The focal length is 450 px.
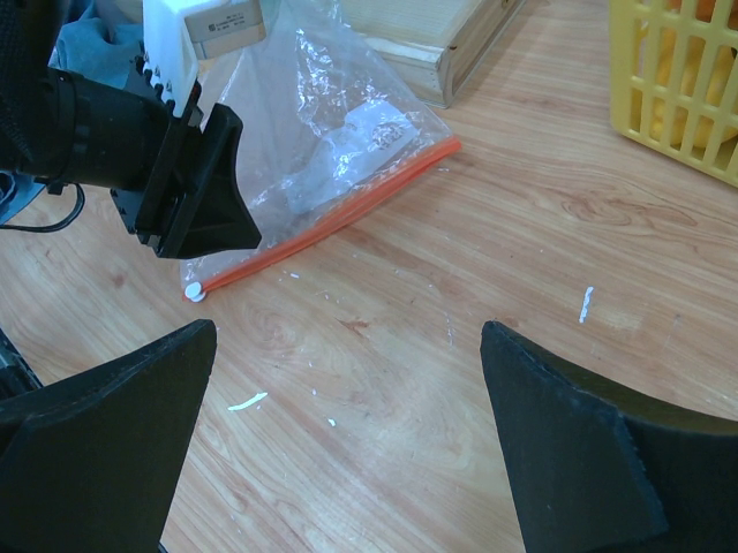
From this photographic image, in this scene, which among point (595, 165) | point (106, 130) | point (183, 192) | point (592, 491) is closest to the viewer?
point (592, 491)

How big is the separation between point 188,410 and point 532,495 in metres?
0.094

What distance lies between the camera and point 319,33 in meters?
0.425

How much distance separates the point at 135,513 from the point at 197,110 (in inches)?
8.32

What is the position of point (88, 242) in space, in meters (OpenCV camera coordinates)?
(-0.304, -0.034, 0.487)

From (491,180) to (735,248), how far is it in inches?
6.40

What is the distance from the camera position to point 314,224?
0.393 meters

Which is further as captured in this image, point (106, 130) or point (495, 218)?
point (495, 218)

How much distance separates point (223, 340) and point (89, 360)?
0.144m

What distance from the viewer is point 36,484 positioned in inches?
2.74

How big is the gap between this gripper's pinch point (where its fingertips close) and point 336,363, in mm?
187

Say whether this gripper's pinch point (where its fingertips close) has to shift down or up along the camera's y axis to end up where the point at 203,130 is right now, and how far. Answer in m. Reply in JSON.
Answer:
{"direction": "up", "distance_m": 0.106}

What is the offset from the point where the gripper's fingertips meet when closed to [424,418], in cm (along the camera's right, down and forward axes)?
(4.5, 7.5, 14.3)

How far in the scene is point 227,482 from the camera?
0.317 meters

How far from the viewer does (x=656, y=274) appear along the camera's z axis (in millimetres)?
284

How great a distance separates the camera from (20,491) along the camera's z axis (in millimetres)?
66

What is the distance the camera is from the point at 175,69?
23.3 centimetres

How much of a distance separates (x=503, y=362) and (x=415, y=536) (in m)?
0.190

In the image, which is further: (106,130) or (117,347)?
(117,347)

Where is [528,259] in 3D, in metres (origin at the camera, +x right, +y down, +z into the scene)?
(0.115, -0.010, 0.316)

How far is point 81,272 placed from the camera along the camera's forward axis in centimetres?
46.8

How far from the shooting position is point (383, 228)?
0.368 metres

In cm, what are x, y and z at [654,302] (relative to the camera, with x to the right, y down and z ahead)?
(18.0, 1.8, 27.8)

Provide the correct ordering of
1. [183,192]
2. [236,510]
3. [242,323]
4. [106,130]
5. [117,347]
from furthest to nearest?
1. [117,347]
2. [242,323]
3. [236,510]
4. [183,192]
5. [106,130]

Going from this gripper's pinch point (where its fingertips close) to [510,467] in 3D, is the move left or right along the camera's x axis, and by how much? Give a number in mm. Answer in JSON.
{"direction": "right", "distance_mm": 46}

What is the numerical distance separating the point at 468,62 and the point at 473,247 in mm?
178
